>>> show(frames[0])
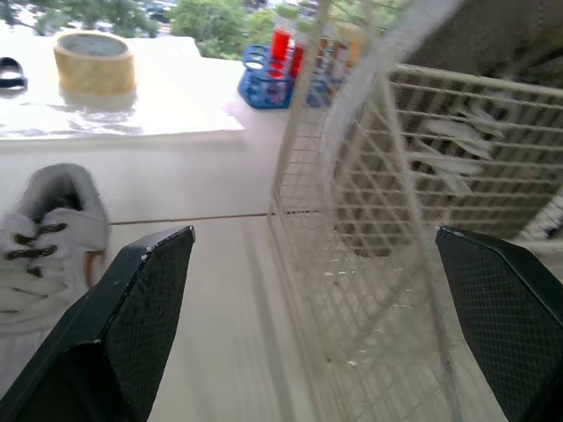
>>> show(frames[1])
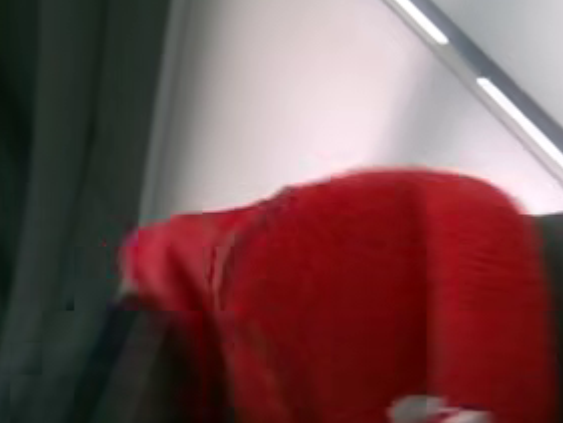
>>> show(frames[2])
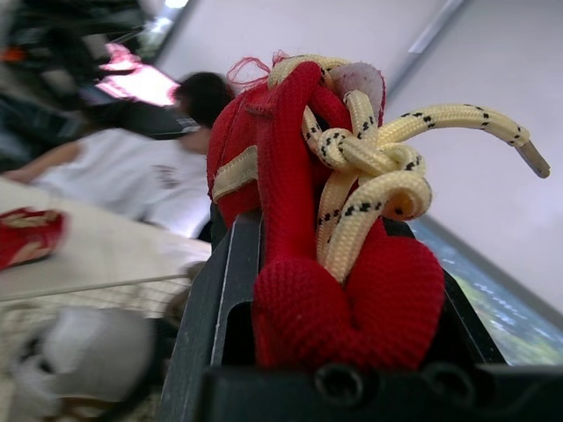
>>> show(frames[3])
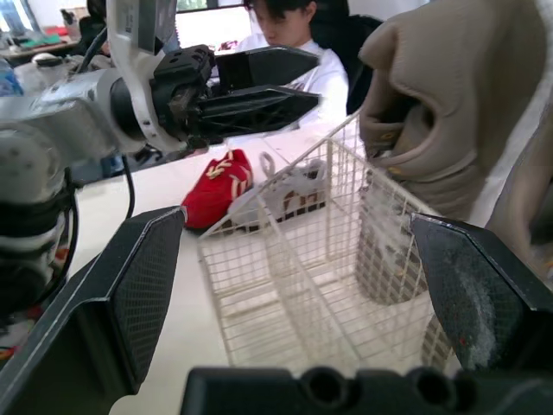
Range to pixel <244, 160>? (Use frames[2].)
The depth is 3.6 inches.
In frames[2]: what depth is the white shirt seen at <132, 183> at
The depth is 38.6 inches.
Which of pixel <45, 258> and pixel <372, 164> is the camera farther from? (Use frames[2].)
Pixel <45, 258> is the more distant one.
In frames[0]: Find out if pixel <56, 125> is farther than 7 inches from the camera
yes
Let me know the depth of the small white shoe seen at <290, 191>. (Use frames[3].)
19.0 inches or so.
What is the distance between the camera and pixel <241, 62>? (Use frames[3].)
It's 9.2 inches away.
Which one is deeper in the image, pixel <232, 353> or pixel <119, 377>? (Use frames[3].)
Pixel <232, 353> sits farther back.
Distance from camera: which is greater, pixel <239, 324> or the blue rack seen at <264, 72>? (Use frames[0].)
Farther: the blue rack seen at <264, 72>
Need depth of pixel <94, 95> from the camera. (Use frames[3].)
It's roughly 8.4 inches from the lens.
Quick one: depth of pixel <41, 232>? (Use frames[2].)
Roughly 18.0 inches.
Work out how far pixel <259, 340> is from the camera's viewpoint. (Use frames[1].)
Estimated at 3.1 inches.
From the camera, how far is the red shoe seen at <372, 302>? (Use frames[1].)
Maybe 3.2 inches.
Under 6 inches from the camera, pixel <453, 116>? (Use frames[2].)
yes
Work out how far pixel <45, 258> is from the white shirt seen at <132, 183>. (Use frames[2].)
They're about 20.5 inches apart.
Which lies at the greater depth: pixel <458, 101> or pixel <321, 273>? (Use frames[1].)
Pixel <458, 101> is the farther one.
